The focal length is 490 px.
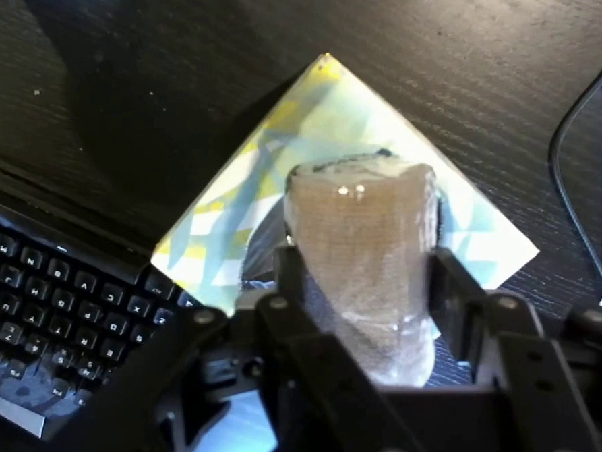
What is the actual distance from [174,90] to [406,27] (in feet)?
0.475

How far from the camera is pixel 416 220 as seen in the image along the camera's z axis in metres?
0.162

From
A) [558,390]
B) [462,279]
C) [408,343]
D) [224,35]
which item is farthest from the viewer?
[224,35]

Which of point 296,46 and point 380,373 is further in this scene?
point 296,46

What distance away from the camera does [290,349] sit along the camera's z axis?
99 millimetres

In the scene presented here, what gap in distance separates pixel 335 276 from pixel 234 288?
0.184 ft

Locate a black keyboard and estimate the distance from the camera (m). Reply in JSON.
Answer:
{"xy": [44, 283], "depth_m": 0.314}

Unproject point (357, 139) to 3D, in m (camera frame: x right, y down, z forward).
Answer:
(0.021, -0.032, 0.184)

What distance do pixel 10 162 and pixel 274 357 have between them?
299 millimetres

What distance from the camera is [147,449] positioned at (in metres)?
0.080

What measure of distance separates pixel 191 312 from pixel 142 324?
22.3 cm

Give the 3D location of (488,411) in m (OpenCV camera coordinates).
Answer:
(0.035, 0.034, 0.094)

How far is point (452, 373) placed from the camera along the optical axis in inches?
14.43

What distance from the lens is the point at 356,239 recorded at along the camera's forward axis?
0.531ft

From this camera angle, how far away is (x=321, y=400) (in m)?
0.085

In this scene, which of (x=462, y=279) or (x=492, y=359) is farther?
(x=462, y=279)

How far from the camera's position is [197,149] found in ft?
1.048

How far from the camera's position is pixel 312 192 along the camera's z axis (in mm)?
162
